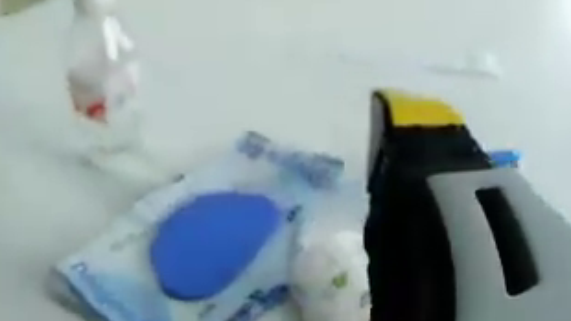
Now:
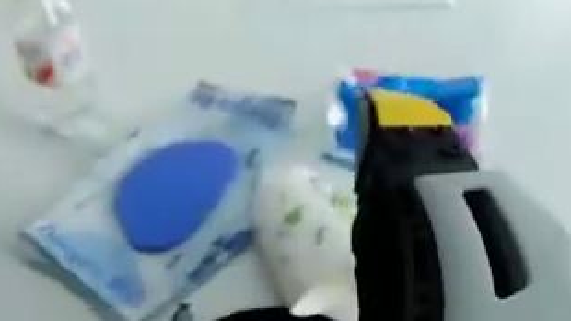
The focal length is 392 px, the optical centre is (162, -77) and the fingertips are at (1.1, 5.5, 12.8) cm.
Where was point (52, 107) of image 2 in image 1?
[94, 139]
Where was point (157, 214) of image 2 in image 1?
[193, 262]
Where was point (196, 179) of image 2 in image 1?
[236, 231]
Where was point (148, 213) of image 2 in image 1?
[184, 259]
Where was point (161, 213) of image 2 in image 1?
[197, 261]
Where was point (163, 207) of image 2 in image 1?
[200, 255]
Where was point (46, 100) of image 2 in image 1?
[90, 132]
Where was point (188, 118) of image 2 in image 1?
[235, 168]
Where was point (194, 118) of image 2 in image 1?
[241, 169]
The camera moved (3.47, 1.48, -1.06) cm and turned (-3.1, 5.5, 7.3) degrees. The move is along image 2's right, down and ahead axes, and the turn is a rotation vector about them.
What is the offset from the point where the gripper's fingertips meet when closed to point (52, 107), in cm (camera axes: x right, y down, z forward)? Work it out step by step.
Match in image 1: (94, 139)
Lens distortion: too large to triangulate
Depth by eye: about 30.5 cm
Right of the camera: about -9.6 cm
Down from the camera: about 16.1 cm
Offset = (right, down, depth) - fingertips = (-9.6, 16.1, 30.5) - (1.1, 5.5, 12.8) = (-10.7, 10.6, 17.7) cm
Would closing now pinch that exact spot? no
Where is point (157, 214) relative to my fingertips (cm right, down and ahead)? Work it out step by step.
Match in image 1: (193, 262)
Lens distortion: too large to triangulate
Depth by eye: about 21.3 cm
Right of the camera: about -0.3 cm
Down from the camera: about 19.9 cm
Offset = (right, down, depth) - fingertips = (-0.3, 19.9, 21.3) - (1.1, 5.5, 12.8) = (-1.4, 14.4, 8.5) cm
Would closing now pinch that exact spot? no
